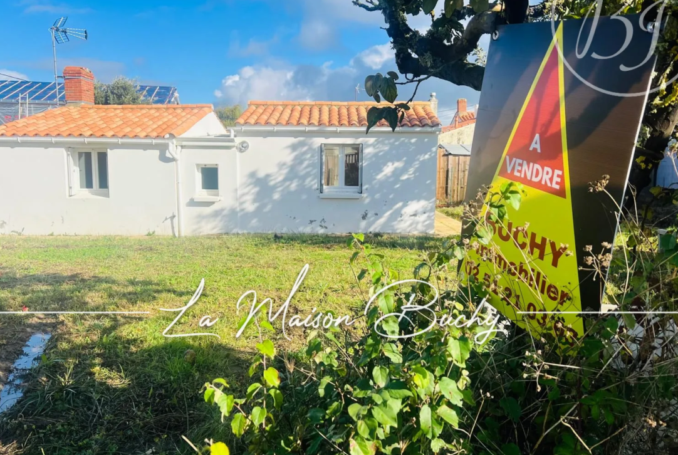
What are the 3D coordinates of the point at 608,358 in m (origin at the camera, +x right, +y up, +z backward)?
(0.85, -0.41, -1.45)

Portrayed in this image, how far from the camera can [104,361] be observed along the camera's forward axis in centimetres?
350

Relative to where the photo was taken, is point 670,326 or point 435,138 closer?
point 670,326

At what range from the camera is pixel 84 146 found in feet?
31.5

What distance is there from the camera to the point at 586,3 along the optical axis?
84.0 inches

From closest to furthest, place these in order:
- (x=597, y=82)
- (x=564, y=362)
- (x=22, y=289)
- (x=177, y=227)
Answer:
(x=597, y=82) < (x=564, y=362) < (x=22, y=289) < (x=177, y=227)

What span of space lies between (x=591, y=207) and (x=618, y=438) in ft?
2.65

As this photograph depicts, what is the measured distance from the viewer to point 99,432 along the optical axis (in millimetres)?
2664

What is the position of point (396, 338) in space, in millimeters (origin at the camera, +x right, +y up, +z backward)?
(204, -396, -1636)

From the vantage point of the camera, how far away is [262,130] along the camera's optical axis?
9749 mm

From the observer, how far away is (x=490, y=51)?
1.99 meters

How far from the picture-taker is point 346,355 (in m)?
1.82

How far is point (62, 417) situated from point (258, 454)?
193 cm

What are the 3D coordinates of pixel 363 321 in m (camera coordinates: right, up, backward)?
(0.14, -0.52, -2.53)

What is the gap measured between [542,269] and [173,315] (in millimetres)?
3839

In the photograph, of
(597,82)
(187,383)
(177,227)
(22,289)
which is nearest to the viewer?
(597,82)

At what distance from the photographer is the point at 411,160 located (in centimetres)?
996

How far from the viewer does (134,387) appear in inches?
123

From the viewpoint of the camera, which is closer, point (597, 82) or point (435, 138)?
point (597, 82)

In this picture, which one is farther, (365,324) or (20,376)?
(20,376)

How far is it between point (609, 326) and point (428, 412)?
59 centimetres

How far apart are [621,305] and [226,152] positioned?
9.04 m

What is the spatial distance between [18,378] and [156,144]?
6958 mm
